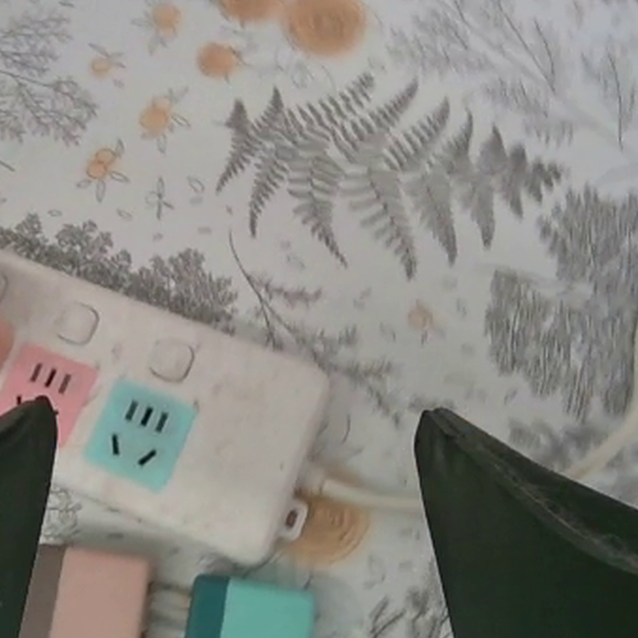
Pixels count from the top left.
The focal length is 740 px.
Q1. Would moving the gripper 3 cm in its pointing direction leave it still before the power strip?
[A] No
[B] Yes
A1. [B] Yes

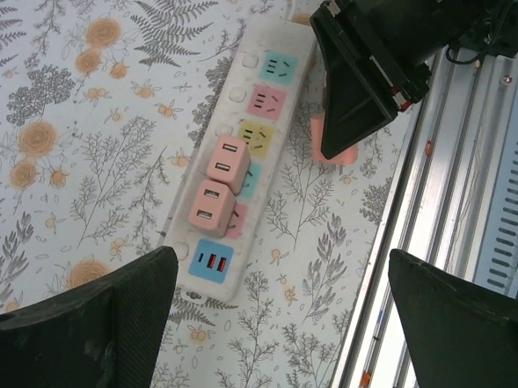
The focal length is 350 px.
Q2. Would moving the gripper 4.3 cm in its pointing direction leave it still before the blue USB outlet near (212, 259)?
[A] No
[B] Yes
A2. [B] Yes

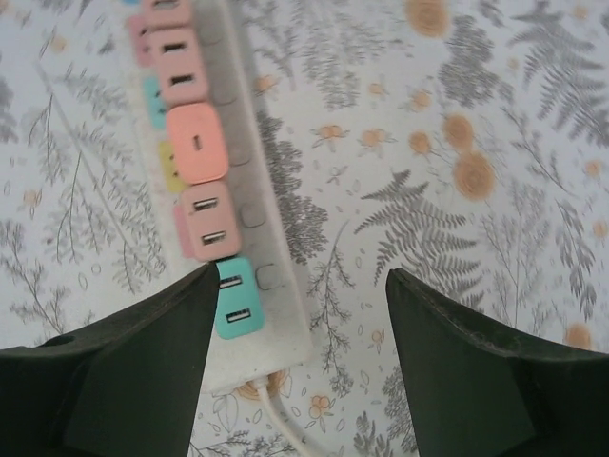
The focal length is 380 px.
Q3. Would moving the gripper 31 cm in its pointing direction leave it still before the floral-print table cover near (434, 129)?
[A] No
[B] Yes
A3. [A] No

